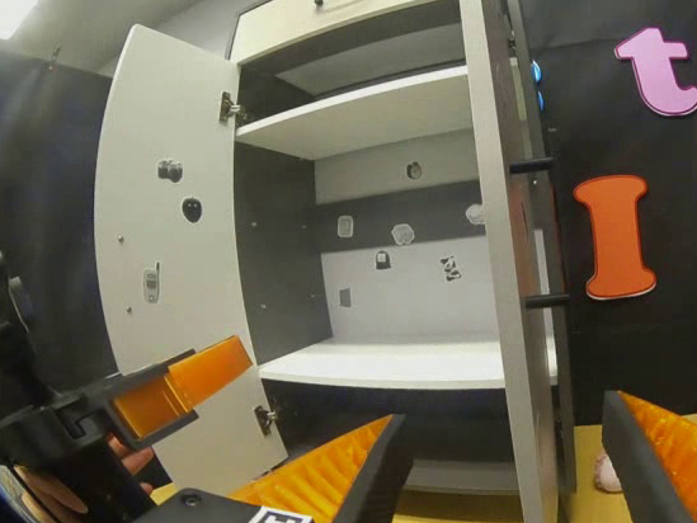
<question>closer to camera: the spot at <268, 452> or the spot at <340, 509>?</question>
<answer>spot at <340, 509></answer>
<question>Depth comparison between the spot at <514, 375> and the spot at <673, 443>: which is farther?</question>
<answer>spot at <514, 375></answer>
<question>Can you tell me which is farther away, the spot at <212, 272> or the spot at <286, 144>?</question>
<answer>spot at <286, 144></answer>
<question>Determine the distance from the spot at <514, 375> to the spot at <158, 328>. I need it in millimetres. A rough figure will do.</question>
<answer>516</answer>
